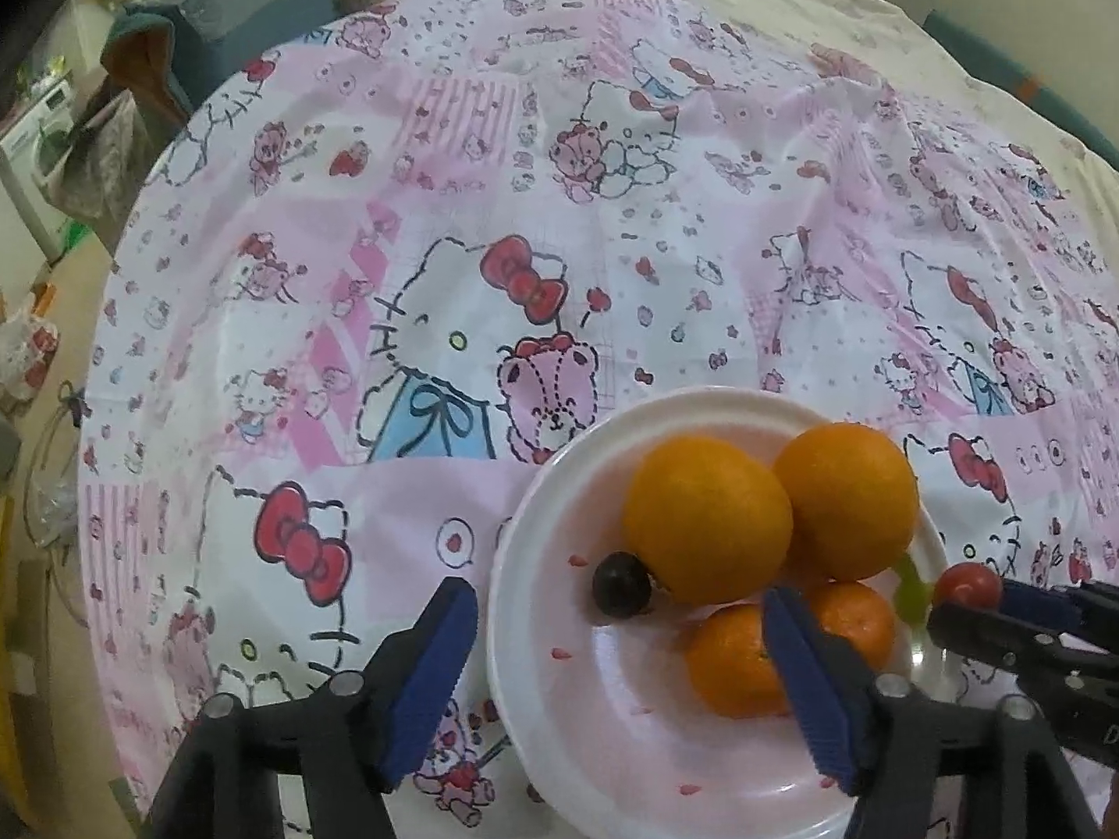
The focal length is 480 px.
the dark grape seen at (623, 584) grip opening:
2.2 cm
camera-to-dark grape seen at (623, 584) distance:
16.5 cm
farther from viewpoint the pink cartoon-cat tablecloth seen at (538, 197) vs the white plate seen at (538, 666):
the pink cartoon-cat tablecloth
